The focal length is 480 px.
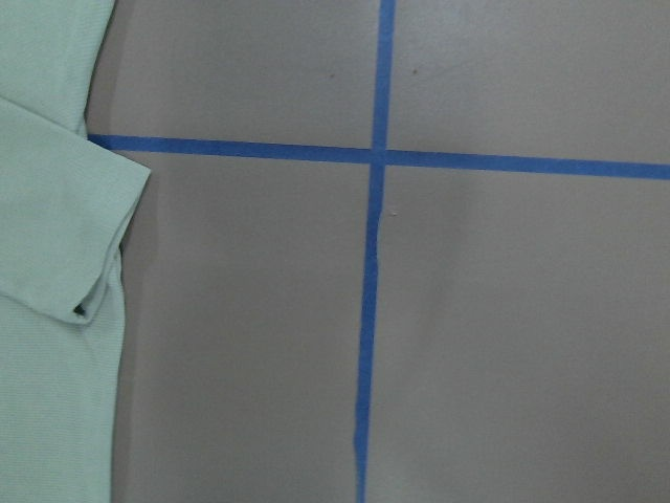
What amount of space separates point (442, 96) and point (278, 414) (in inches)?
9.40

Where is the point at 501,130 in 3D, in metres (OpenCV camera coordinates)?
(0.109, -0.079, 0.319)

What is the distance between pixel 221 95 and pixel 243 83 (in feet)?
0.06

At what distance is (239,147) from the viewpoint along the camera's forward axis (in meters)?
0.33

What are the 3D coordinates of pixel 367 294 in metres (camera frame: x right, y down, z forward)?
(0.021, 0.030, 0.324)

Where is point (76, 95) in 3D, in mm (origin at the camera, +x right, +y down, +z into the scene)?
(-172, -102, 321)

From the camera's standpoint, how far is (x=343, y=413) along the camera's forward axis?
32.6 cm

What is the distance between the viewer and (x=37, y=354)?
329 millimetres

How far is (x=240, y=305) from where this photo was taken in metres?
0.33

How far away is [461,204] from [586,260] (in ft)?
0.30

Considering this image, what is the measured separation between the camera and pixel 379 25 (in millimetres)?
321

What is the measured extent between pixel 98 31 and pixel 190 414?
26.4cm

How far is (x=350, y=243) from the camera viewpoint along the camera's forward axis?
0.32 m

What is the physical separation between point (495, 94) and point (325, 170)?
12.3cm

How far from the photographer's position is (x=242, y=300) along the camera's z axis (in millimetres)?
327

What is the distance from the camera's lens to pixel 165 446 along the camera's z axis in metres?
0.33

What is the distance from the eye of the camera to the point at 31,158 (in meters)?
0.33

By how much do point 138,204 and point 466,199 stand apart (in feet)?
0.72
